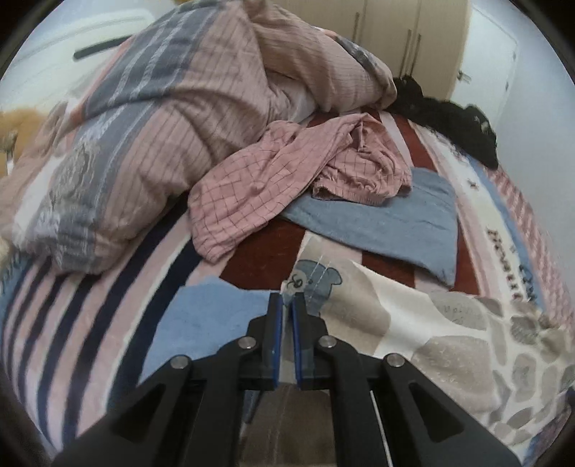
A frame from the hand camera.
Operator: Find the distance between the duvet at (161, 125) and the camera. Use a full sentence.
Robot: The duvet at (161, 125) appears at a camera distance of 21.6 cm.
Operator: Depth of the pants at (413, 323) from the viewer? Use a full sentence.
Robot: In this image, the depth of the pants at (413, 323) is roughly 11.0 cm.
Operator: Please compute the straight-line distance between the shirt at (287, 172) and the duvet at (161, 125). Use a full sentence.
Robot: The straight-line distance between the shirt at (287, 172) and the duvet at (161, 125) is 18.4 cm.
